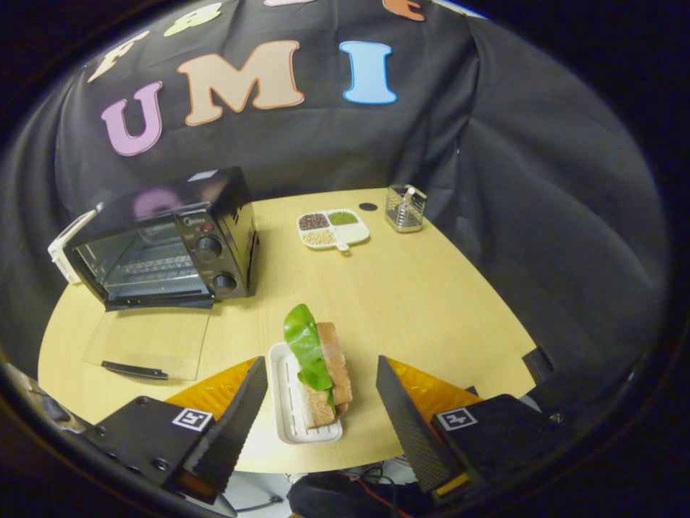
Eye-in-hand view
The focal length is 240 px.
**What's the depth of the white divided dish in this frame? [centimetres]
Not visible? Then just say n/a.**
55.3 centimeters.

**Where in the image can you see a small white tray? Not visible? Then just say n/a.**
(289, 402)

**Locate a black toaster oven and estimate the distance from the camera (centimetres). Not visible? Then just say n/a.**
(170, 240), 44.7 centimeters

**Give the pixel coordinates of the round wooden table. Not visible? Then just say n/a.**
(424, 301)

